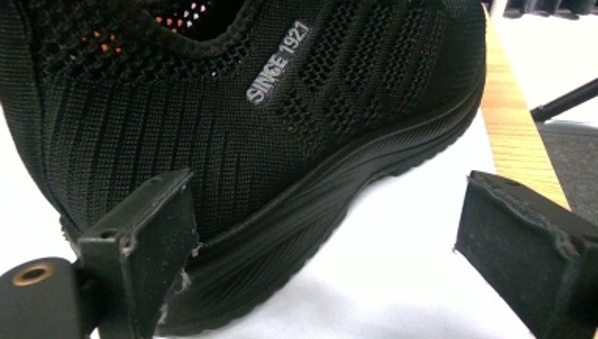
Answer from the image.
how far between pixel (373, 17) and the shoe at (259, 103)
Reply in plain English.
Measured in 3D, the distance from pixel (373, 17) to the shoe at (259, 103) is 0.065 m.
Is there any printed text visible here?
Yes, there is.
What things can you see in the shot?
A black shoe, dark gripper jaws, a white surface with a wood-look edge, and some grey floor behind.
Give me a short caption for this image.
A gripper's view of a black knit sneaker on a white surface.
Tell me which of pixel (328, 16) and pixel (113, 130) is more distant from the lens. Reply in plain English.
Of pixel (328, 16) and pixel (113, 130), the camera is farther from pixel (328, 16).
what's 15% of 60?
15% of 60 is 9.
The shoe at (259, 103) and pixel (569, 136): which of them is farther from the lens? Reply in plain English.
Of the two, the shoe at (259, 103) and pixel (569, 136), the farther is pixel (569, 136).
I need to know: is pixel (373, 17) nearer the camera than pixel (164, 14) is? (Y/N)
N
